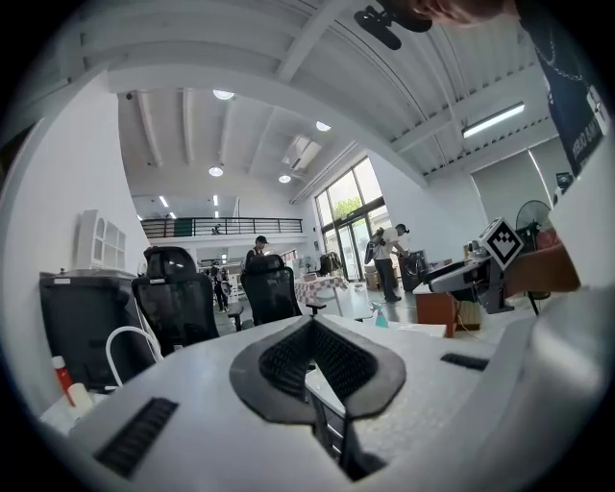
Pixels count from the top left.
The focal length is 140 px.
Question: How far does point (222, 182) lie from the point of view of this shot?
Answer: 574 cm

Question: What is the distance between point (184, 219) and point (226, 331), measured point to point?
Answer: 506 cm

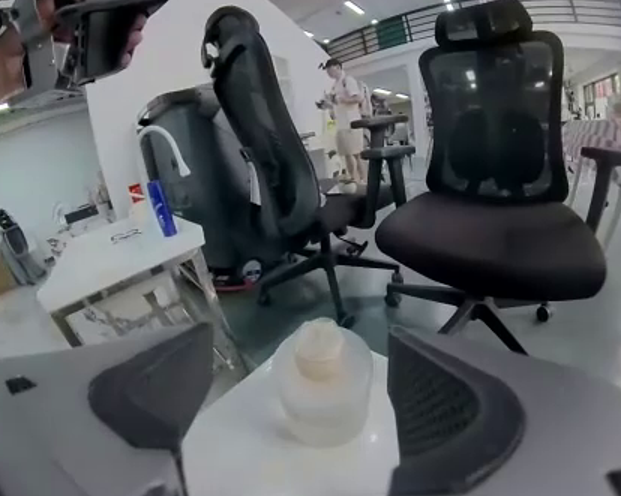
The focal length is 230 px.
Question: How far does point (389, 285) lie from the point of view of this shot?
Answer: 94 cm

Question: What is the distance between point (456, 38) and point (360, 225), measured point to point?
Answer: 79 cm

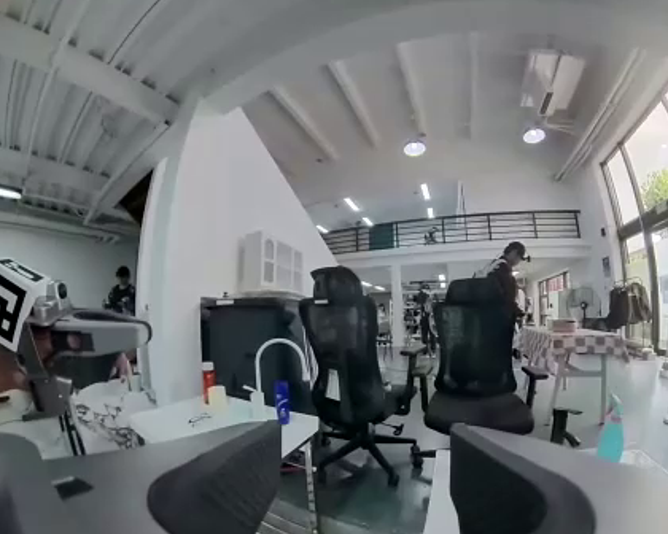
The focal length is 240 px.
Question: How far does point (474, 263) lie from the point of view of this shot?
Answer: 572 cm

Question: What is the distance between point (220, 148) and point (474, 263), measured point to point?
Answer: 612 cm

